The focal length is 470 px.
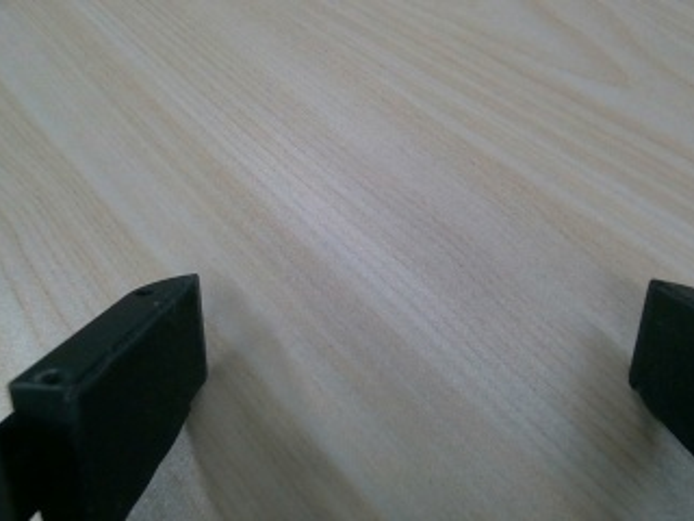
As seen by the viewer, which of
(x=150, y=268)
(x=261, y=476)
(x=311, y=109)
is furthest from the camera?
(x=311, y=109)

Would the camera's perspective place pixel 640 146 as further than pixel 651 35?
No

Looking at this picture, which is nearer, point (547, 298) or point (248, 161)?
point (547, 298)

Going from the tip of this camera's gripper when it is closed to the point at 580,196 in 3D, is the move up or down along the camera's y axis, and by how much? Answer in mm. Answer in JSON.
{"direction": "up", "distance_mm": 23}

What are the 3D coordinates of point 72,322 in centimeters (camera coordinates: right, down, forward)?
(-6.1, 1.4, 10.7)

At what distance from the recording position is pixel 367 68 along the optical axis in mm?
141

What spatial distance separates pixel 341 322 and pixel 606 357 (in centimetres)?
5.7

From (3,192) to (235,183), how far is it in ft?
0.196

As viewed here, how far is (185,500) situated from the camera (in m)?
0.089

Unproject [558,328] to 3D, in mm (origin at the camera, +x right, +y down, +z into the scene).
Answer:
(46, 15, 101)

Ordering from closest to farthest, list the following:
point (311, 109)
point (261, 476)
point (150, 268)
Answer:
1. point (261, 476)
2. point (150, 268)
3. point (311, 109)

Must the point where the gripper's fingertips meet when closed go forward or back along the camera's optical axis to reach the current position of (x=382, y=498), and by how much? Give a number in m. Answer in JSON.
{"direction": "back", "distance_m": 0.024}

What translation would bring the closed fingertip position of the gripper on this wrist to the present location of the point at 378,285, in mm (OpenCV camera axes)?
(-7, -1, -4)

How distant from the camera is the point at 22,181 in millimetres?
127

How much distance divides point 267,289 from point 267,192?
27 mm

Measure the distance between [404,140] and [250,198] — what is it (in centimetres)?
4.4

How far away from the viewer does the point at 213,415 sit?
0.096 m

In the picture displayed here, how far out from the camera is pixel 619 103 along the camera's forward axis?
13.1 cm

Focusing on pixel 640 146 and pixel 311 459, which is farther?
pixel 640 146

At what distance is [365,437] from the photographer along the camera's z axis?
0.305 feet

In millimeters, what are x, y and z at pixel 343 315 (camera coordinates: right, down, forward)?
(-1, 12, 105)

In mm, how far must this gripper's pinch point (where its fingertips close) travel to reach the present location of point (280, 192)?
40

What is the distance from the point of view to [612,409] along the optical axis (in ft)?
0.304

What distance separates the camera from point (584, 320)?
0.102 metres

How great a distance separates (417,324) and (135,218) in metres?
0.074

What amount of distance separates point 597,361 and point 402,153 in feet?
0.227

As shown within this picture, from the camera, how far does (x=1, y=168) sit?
0.424 ft
